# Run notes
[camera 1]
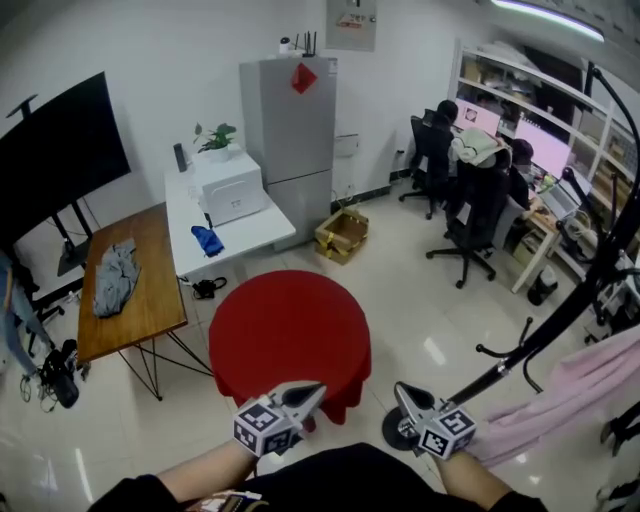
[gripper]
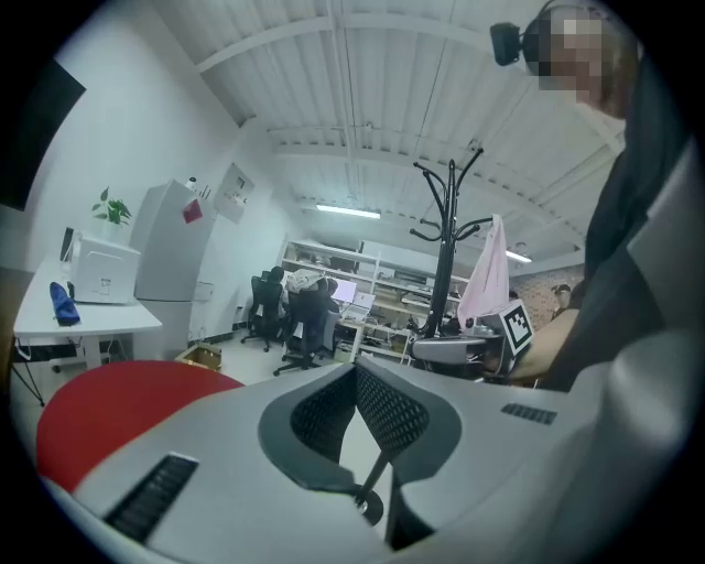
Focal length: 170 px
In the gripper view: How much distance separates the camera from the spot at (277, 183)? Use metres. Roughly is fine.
2.3 m
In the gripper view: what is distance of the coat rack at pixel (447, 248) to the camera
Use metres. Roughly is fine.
0.5 m
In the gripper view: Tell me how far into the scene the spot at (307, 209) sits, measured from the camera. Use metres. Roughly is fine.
3.7 m
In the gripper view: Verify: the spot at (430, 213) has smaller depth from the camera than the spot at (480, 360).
no
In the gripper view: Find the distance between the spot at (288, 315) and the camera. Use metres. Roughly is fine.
1.8 m
